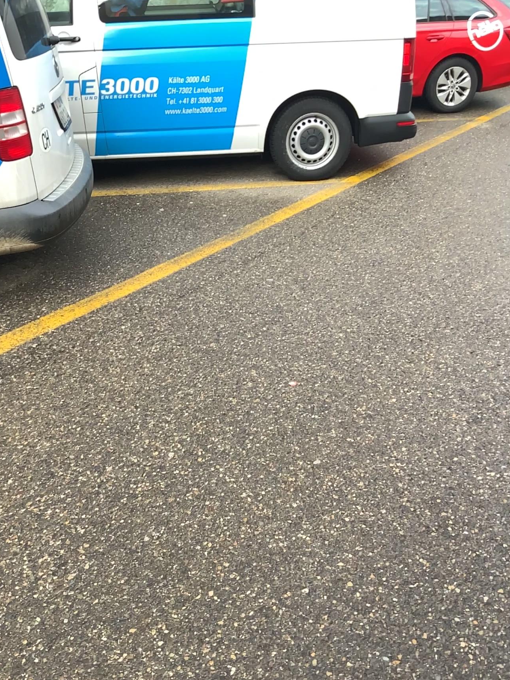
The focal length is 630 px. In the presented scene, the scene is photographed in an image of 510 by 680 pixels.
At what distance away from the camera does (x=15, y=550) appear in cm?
190

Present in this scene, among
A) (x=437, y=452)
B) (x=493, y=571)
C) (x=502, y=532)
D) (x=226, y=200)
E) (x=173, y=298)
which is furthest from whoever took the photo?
(x=226, y=200)

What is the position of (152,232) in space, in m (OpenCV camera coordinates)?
(-0.69, -0.72, 4.26)

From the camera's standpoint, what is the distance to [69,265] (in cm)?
379

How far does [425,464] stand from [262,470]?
57 centimetres

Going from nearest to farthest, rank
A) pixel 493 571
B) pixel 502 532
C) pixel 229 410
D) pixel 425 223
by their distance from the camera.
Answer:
1. pixel 493 571
2. pixel 502 532
3. pixel 229 410
4. pixel 425 223

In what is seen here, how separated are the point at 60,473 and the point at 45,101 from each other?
71.3 inches

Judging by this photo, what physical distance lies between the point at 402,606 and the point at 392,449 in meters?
0.68

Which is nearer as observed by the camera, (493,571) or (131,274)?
(493,571)

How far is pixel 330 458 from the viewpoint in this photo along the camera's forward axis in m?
2.25

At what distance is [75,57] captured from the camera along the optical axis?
4620mm

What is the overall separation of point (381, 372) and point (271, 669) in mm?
1463

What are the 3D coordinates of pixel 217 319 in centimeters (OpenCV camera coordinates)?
(-19, -11, 319)

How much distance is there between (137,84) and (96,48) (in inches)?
14.6

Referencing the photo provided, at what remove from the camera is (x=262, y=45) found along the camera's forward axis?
4.76 meters

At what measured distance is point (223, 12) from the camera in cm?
464

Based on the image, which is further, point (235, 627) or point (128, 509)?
point (128, 509)

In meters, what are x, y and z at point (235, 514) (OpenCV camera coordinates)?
(-0.06, 0.56, 2.00)

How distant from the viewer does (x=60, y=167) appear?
3183 millimetres

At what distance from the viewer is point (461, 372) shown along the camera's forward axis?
272 cm

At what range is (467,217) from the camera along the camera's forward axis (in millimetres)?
4410

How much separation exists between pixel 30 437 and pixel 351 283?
6.34ft

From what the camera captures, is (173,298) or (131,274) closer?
(173,298)
